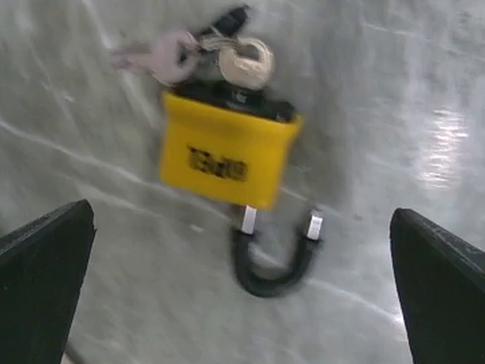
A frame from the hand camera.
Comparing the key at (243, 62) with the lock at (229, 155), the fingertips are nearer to the lock.
